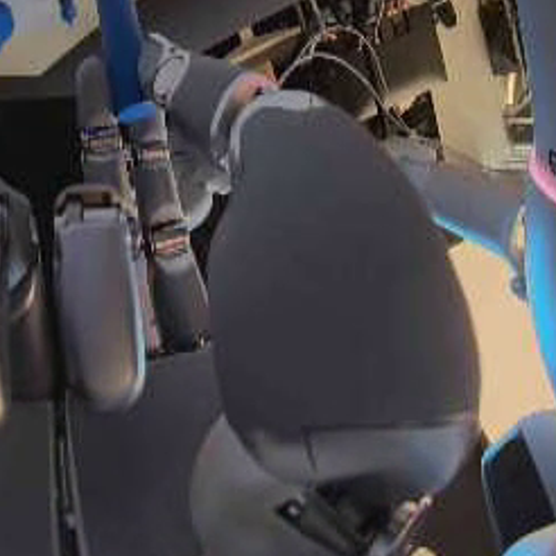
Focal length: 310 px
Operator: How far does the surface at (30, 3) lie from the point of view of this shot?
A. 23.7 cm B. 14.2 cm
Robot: B
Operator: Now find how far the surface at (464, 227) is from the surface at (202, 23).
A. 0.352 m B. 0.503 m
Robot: B
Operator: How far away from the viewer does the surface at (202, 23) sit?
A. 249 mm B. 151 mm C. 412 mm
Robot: C
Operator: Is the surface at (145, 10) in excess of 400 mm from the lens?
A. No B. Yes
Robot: A
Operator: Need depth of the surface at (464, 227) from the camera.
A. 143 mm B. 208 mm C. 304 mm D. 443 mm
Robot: D
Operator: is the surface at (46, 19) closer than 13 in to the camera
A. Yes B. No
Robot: A
